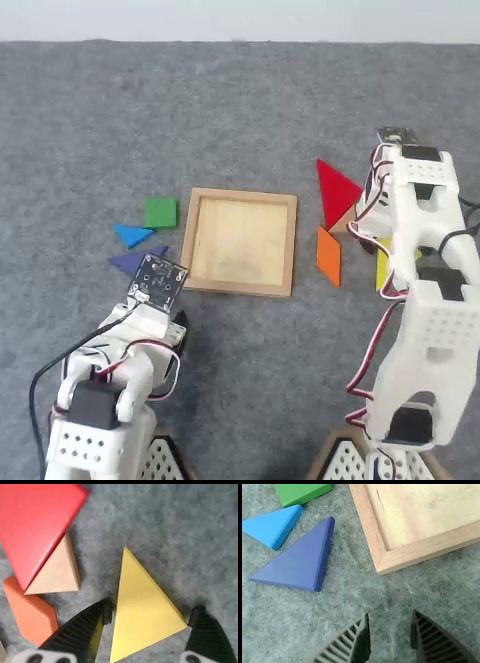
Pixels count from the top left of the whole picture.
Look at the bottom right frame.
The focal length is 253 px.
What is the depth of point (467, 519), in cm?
14.3
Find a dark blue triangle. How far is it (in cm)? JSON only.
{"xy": [298, 561], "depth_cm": 15.1}
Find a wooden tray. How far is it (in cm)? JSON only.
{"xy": [380, 545], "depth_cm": 14.3}
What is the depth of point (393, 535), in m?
0.148
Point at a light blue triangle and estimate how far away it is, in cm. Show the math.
Pixel: (269, 525)
Opposite edges: (267, 513), (277, 549)
Span in the image = √((277 - 267)² + (549 - 513)²) = 37 px
Real span ≈ 2.4 cm
Distance = focal length · real span / span in the image = 253 · 2.4 / 37 = 16.4 cm
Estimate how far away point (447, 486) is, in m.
0.149
